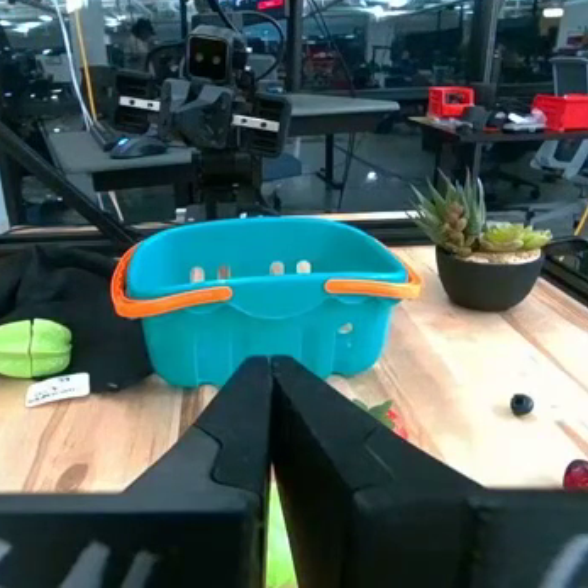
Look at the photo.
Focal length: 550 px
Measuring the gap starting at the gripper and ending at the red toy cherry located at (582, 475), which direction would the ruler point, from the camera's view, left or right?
right
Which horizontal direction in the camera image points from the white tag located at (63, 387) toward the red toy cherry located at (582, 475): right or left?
right
